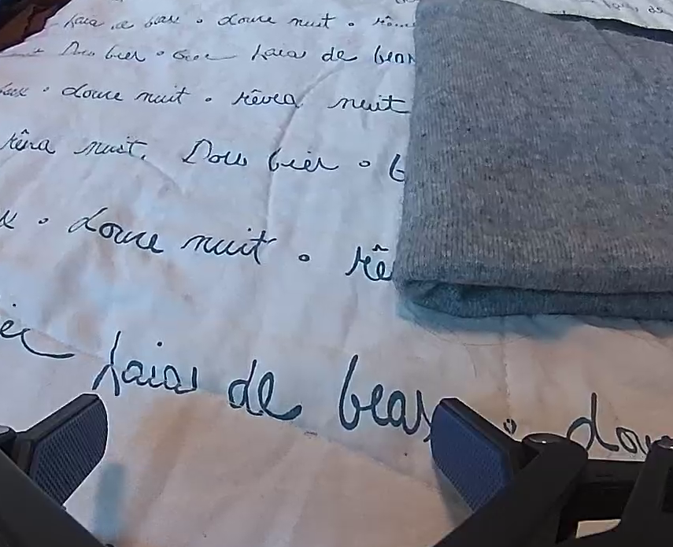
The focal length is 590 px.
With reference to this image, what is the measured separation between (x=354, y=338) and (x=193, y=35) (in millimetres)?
318

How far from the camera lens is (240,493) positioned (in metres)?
0.137

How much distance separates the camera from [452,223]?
18.3 cm

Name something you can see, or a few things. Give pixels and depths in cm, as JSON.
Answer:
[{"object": "white bedspread", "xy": [120, 227], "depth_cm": 22.2}]

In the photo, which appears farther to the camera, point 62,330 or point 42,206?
point 42,206

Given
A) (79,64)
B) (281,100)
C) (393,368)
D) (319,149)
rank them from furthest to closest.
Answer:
(79,64) → (281,100) → (319,149) → (393,368)

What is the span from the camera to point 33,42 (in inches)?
17.31

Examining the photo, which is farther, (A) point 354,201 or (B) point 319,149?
(B) point 319,149

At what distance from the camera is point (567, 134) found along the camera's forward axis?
21.2 cm

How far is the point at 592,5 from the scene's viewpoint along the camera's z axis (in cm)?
47.0

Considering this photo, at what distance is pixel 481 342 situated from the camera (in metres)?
0.174

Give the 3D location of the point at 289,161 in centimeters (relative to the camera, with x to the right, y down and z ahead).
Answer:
(-2.1, -5.0, 25.7)

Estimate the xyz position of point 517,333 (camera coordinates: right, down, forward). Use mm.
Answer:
(57, 19, 177)

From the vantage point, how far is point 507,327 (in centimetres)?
17.8

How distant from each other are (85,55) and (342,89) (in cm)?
21.3

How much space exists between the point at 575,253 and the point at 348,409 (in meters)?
0.085

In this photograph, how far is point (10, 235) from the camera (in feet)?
0.730

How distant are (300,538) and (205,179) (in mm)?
164
